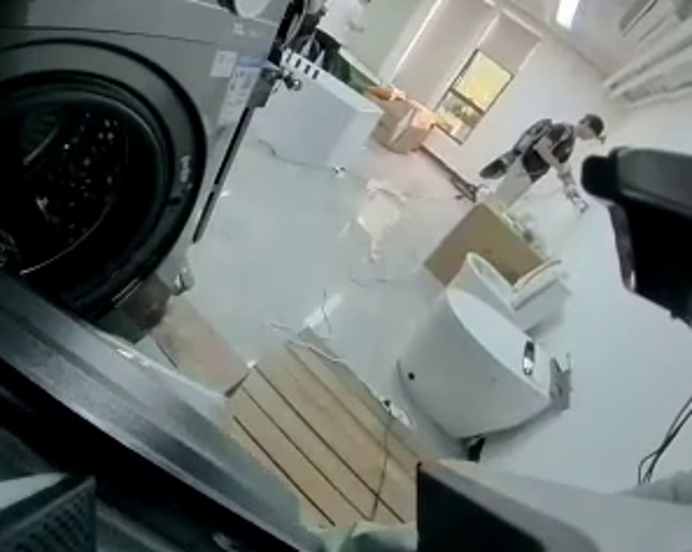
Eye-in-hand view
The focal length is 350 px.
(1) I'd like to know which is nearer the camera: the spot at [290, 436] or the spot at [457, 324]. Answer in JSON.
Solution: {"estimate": "spot at [290, 436]"}
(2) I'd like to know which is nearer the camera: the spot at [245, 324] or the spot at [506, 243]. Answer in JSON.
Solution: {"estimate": "spot at [245, 324]"}
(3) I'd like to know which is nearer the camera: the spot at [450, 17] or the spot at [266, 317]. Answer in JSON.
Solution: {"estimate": "spot at [266, 317]"}
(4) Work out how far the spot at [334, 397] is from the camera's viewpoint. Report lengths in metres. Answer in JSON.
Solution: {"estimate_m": 1.24}
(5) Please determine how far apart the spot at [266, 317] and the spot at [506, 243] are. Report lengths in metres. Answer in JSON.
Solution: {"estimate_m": 1.75}
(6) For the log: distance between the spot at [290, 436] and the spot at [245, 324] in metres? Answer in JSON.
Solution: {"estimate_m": 0.56}
